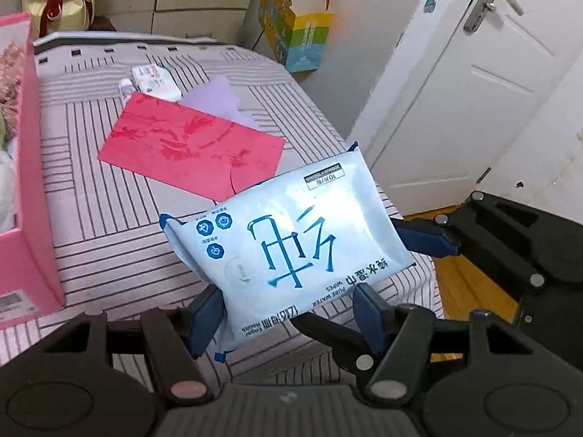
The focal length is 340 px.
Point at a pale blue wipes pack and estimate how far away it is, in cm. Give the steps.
Position in the image: (290, 245)
Edge pixels: (206, 282), (384, 210)
Size in the image = sqrt((384 - 206)^2 + (282 - 210)^2) = 192 px
Physical size: about 10.0 cm
Distance from the camera = focal length * physical size / size in the image = 340 * 10.0 / 192 = 17.7 cm
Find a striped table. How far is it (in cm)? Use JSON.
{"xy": [109, 222], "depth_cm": 26.9}
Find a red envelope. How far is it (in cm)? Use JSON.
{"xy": [191, 144], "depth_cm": 33.3}
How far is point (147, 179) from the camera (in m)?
0.31
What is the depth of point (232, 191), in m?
0.33
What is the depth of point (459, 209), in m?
0.17
